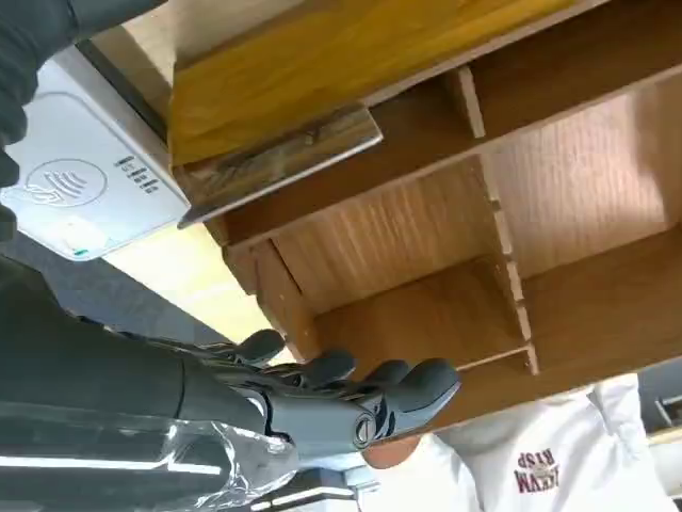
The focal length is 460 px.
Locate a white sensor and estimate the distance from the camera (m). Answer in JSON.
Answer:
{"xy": [87, 187], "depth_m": 0.207}

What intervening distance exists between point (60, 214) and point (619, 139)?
26.6 cm

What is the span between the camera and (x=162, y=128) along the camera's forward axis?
214 millimetres

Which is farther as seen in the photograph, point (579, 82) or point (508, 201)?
point (508, 201)

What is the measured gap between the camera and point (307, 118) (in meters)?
0.155

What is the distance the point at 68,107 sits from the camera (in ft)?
0.561

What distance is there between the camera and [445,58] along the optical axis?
0.147m

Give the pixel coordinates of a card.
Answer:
(280, 160)

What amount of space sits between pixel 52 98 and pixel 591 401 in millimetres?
946

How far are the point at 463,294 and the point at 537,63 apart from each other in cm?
11.5

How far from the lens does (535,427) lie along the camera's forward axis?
79.1 cm

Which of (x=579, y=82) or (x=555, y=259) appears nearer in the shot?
(x=579, y=82)

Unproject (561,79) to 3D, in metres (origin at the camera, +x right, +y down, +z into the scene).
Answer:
(0.079, -0.064, 0.169)

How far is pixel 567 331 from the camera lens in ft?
0.790

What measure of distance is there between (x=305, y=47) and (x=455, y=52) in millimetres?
57

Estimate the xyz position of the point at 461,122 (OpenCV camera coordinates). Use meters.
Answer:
(0.045, -0.050, 0.174)

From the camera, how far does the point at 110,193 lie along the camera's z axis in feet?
0.699

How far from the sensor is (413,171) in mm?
169
